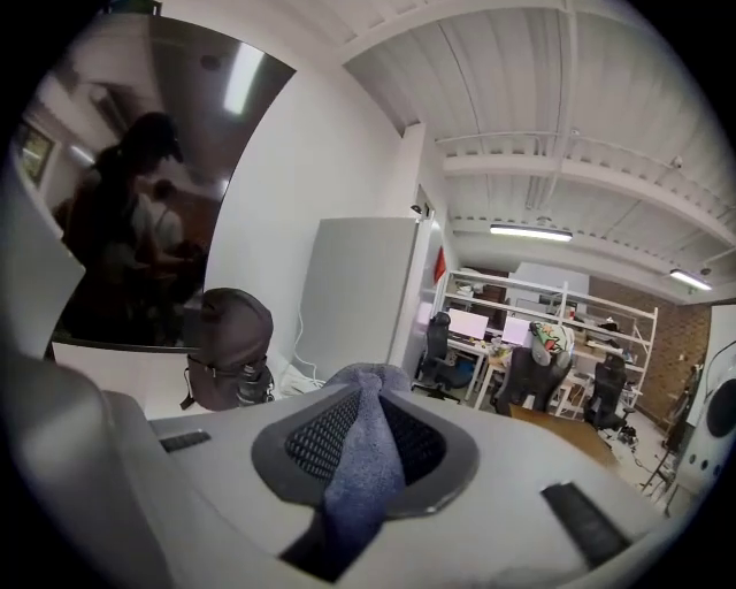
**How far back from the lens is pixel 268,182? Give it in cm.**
61.9

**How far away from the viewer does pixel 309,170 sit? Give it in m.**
0.760

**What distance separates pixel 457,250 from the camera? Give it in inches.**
128.0

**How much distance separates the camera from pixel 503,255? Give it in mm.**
2856

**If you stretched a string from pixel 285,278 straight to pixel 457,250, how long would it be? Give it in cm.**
340.0

